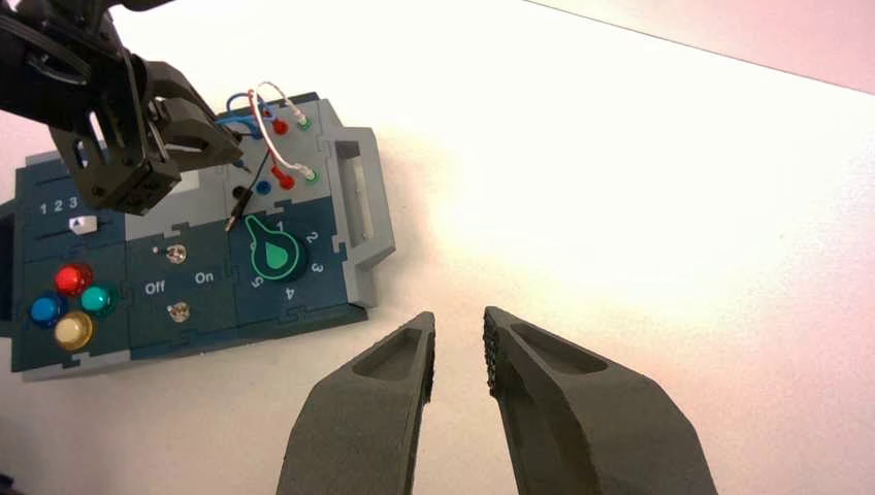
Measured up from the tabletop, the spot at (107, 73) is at twenty-seven centimetres.
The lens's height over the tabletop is forty-six centimetres.
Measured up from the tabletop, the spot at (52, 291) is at nine centimetres.
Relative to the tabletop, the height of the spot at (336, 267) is nine centimetres.
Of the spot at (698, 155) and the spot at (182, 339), the spot at (698, 155) is lower.
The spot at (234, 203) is nine centimetres above the tabletop.
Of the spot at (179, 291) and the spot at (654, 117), the spot at (654, 117) is lower.
